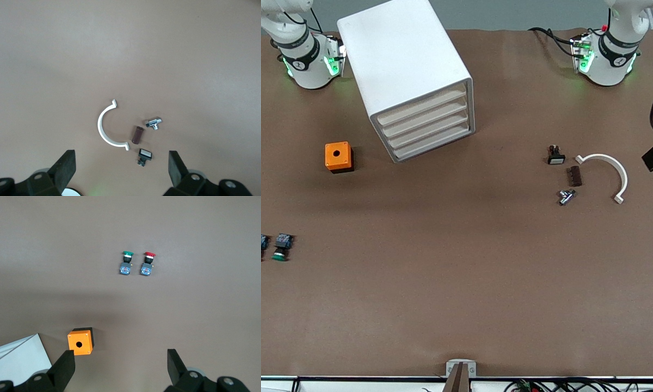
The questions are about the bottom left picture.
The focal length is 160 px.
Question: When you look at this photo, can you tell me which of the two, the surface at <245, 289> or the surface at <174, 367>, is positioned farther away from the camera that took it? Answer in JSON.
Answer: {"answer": "surface at <245, 289>"}

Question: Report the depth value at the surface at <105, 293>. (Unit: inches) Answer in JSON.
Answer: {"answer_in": 23.0}

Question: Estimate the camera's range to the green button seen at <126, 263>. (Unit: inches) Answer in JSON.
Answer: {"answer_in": 21.5}

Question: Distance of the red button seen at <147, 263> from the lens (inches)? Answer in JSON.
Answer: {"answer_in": 21.5}

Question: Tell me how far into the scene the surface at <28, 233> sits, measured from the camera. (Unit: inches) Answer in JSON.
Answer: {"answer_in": 21.7}

